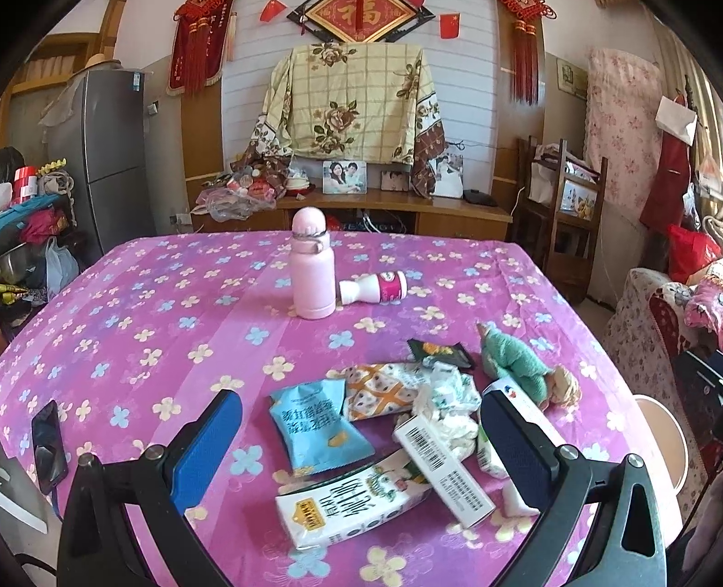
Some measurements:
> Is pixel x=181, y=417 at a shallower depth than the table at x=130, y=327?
Yes
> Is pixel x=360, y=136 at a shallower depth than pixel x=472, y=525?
No
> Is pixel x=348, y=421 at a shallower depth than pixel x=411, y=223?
Yes
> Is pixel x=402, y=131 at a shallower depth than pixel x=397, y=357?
No
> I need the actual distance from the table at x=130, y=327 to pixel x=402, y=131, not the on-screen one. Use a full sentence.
The real-world distance between the table at x=130, y=327 and pixel x=402, y=131 is approximately 1446 mm.
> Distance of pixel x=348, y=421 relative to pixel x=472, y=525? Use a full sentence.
Taking depth into account, pixel x=472, y=525 and pixel x=348, y=421 are 156 mm apart.
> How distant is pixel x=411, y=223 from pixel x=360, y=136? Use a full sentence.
The Euclidean distance from pixel x=360, y=136 to pixel x=411, y=223 measures 579 mm.
